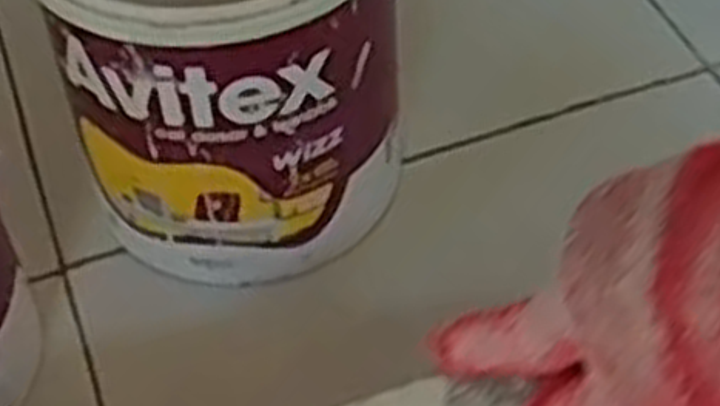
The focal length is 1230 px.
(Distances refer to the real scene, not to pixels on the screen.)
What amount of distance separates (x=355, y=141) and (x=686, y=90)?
23.5 centimetres

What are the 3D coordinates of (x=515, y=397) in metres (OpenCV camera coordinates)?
(0.049, 0.061, 0.392)

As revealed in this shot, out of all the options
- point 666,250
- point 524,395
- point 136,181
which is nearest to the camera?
point 666,250

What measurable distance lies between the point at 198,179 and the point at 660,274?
30.4 centimetres

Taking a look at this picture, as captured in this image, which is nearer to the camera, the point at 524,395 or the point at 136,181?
the point at 524,395

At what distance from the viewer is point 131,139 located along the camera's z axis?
22.90 inches

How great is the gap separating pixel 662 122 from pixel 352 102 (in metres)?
0.227

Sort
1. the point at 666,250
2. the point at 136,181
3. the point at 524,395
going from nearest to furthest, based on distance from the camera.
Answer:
the point at 666,250 < the point at 524,395 < the point at 136,181

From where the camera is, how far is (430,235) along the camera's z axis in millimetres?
691

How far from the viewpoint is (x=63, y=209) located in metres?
0.699

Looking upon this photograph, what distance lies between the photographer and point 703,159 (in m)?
0.353

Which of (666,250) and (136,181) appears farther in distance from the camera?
(136,181)

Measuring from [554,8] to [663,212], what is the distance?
0.597 m

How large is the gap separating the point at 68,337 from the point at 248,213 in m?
0.122

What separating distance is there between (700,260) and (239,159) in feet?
0.972

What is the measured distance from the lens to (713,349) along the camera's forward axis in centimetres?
32.0

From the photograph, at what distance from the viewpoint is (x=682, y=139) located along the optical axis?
0.724 meters

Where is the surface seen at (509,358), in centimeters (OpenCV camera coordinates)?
(4.5, 4.7, 37.7)

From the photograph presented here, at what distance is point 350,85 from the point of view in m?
0.581

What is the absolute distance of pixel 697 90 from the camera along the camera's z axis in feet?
2.413

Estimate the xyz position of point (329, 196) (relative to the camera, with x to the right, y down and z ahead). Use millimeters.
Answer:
(-16, -3, 622)

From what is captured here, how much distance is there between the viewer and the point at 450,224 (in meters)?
0.693
